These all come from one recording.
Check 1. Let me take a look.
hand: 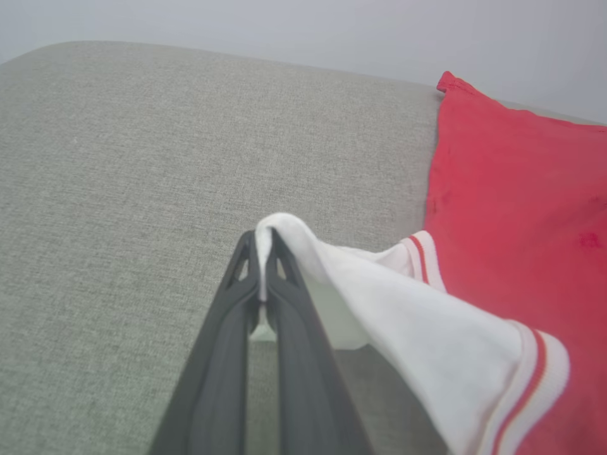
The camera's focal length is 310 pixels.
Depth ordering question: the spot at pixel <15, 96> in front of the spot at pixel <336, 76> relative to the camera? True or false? True.
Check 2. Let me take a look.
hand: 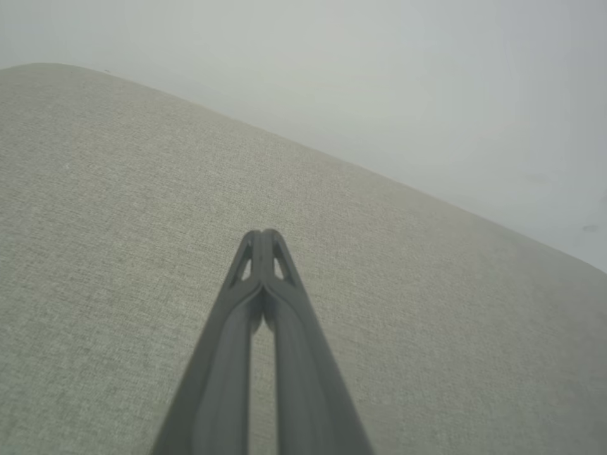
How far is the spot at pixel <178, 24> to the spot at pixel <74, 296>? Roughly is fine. The vector from the spot at pixel <178, 24> to the spot at pixel <74, 296> has a length of 0.55 meters.
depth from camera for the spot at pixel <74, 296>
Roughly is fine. Seen from the camera, the spot at pixel <74, 296> lies at a depth of 0.17 meters.
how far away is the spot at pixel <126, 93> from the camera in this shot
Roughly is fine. The z-distance from the camera to the spot at pixel <126, 93> is 0.38 meters.
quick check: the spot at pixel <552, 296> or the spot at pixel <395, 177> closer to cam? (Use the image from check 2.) When the spot at pixel <552, 296> and the spot at pixel <395, 177> are compared by distance to the camera, the closer is the spot at pixel <552, 296>.
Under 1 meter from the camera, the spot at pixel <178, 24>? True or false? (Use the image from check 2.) True.
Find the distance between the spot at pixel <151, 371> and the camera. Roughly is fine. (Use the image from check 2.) The spot at pixel <151, 371> appears at a camera distance of 0.16 meters.
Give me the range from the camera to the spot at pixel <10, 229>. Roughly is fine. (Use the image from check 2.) The range from the camera to the spot at pixel <10, 229> is 0.18 meters.
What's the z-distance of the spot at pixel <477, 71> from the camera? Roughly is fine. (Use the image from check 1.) Measured from the camera, the spot at pixel <477, 71> is 0.54 meters away.
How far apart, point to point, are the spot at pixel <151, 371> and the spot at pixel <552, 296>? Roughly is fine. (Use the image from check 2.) Measured point to point, the spot at pixel <151, 371> and the spot at pixel <552, 296> are 0.46 meters apart.
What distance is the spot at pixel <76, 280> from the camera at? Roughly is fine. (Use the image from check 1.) In camera coordinates, the spot at pixel <76, 280> has a depth of 0.14 meters.
